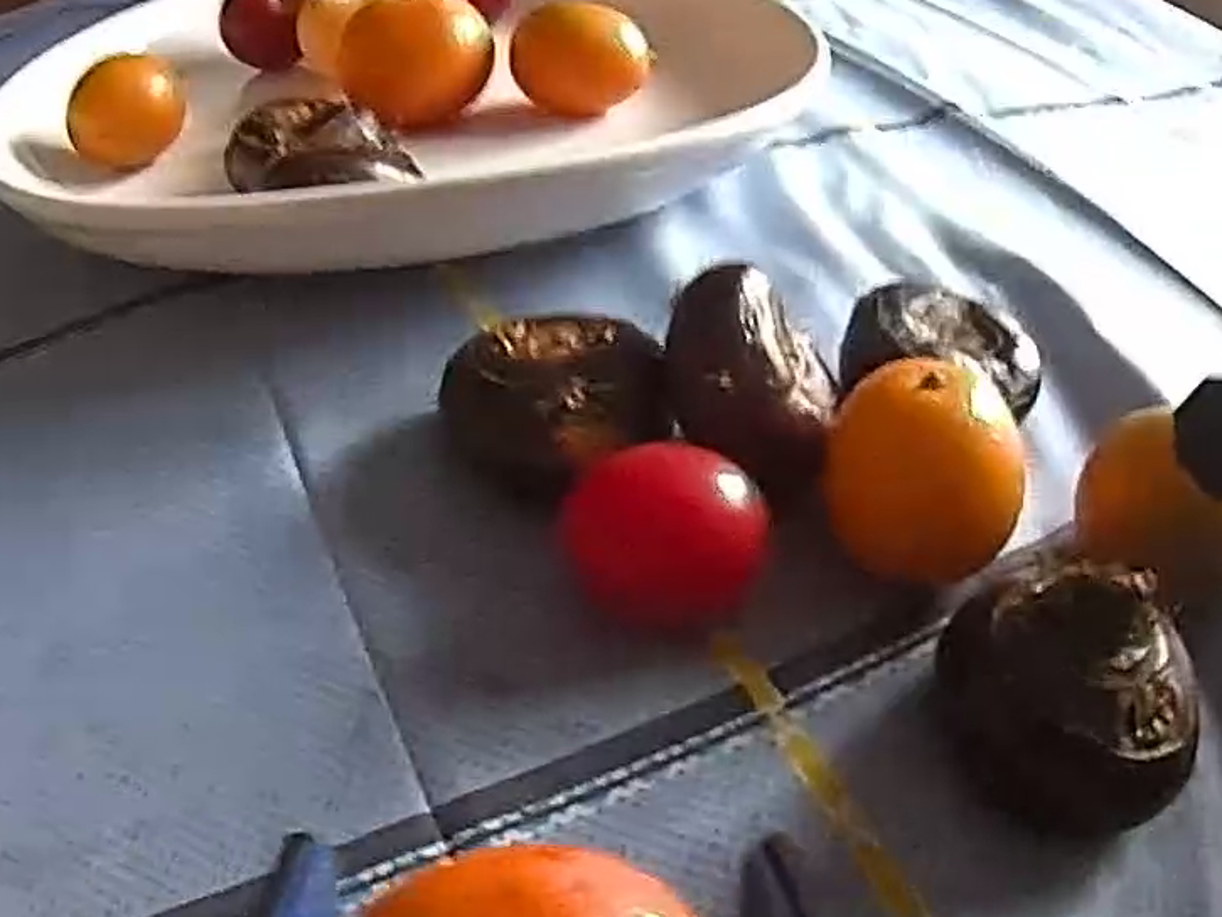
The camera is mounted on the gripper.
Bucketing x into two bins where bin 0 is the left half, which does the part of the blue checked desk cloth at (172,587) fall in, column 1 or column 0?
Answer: column 0
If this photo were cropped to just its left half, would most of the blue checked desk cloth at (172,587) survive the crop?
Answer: yes
